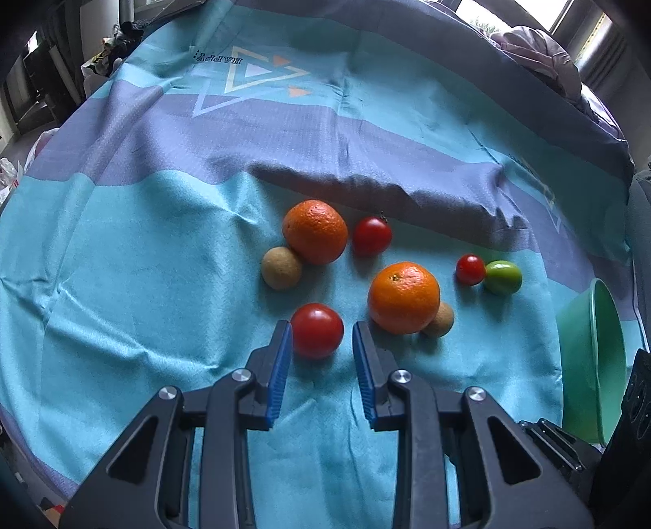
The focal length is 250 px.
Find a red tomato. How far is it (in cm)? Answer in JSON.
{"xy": [316, 329], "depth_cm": 12.9}
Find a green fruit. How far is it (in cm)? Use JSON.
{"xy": [503, 277], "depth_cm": 18.2}
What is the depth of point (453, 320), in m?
0.156
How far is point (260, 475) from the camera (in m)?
0.096
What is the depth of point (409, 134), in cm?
27.7
